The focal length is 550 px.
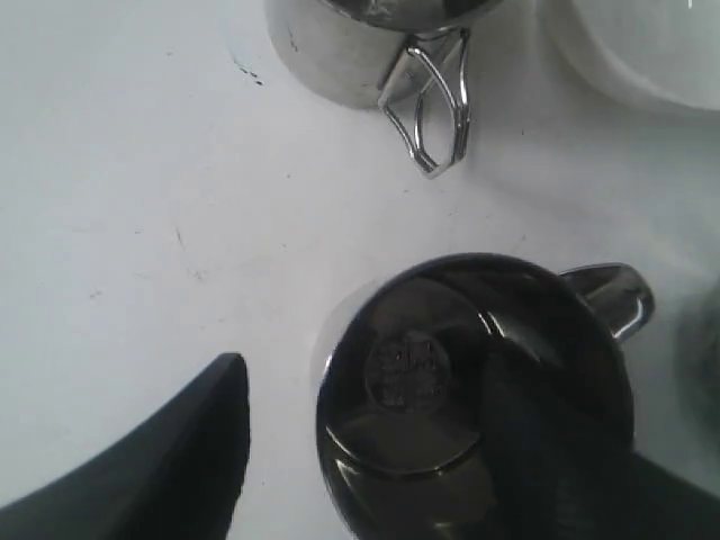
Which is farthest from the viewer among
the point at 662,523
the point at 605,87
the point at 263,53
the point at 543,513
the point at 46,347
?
the point at 605,87

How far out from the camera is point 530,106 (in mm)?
233

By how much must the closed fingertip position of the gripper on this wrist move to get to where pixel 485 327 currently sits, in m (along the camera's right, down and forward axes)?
(0.044, -0.002, 0.081)

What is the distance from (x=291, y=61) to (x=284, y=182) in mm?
46

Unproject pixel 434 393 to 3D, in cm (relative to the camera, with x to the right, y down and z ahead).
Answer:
(2.8, 5.3, 19.9)

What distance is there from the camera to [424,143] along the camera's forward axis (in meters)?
0.223

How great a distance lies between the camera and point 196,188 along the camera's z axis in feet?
0.681

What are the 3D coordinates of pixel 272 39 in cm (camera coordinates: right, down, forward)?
(-3.3, -8.0, 21.8)

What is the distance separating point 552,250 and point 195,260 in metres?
0.141

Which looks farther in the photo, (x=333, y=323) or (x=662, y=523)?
(x=333, y=323)

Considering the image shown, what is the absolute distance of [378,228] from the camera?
0.216 metres

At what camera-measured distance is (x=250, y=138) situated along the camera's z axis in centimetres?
21.3

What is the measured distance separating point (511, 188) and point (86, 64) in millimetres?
170

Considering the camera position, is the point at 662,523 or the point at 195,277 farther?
the point at 195,277

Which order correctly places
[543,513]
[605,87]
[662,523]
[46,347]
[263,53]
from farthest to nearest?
[605,87], [263,53], [46,347], [543,513], [662,523]

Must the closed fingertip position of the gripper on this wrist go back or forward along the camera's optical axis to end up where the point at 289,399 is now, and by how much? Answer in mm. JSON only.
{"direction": "forward", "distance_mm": 83}

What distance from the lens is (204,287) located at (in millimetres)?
204

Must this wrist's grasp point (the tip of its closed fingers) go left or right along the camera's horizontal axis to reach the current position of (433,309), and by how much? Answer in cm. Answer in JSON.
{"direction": "right", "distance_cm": 2.5}

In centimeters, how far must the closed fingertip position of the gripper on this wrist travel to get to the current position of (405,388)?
8.2

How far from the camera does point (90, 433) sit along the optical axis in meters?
0.193

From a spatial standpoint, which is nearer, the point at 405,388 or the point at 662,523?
the point at 662,523

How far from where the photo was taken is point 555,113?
0.234 m

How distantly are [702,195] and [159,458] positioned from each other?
0.244 m

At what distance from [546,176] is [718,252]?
0.082 metres

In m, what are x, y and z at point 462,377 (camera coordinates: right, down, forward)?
(0.038, 0.048, 0.201)

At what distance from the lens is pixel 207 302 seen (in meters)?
0.203

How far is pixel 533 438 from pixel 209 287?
138 millimetres
